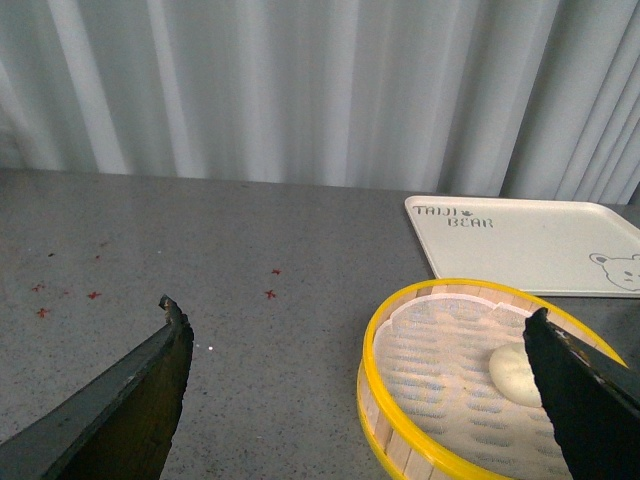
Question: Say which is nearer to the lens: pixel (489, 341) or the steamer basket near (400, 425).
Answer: The steamer basket near (400, 425)

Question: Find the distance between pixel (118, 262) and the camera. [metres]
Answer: 0.529 metres

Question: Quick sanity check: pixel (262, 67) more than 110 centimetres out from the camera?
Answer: No

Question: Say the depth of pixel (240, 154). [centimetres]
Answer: 75.4 centimetres

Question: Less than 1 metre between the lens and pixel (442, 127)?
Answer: Yes

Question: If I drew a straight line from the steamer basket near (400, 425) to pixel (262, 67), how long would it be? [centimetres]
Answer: 58.7 centimetres

